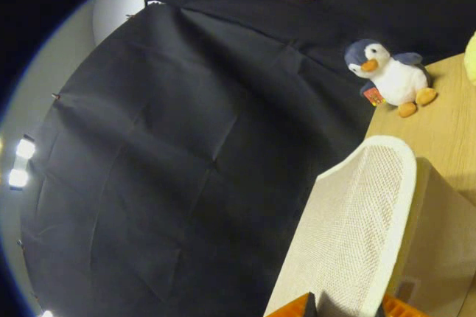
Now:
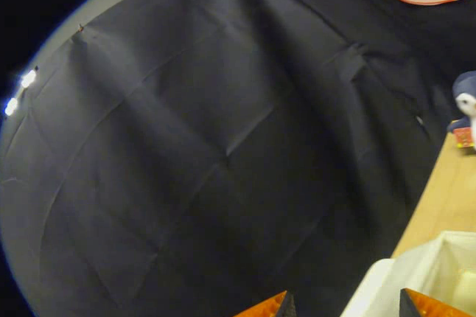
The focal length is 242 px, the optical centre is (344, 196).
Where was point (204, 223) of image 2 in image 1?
[211, 214]
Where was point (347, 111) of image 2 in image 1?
[301, 99]
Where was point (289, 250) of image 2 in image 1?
[285, 223]
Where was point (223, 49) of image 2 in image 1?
[185, 81]
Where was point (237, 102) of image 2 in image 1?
[210, 118]
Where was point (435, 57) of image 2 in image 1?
[356, 32]
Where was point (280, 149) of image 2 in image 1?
[254, 145]
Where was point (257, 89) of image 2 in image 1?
[222, 104]
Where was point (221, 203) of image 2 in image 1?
[220, 197]
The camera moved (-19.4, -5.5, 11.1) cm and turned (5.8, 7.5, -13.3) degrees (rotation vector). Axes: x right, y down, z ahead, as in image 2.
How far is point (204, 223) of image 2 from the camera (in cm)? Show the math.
In image 1: (211, 214)
Lens distortion: too large to triangulate
Depth ~ 56.6 cm
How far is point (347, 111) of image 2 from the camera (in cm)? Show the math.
In image 1: (301, 99)
Lens distortion: too large to triangulate
Depth ~ 74.7 cm
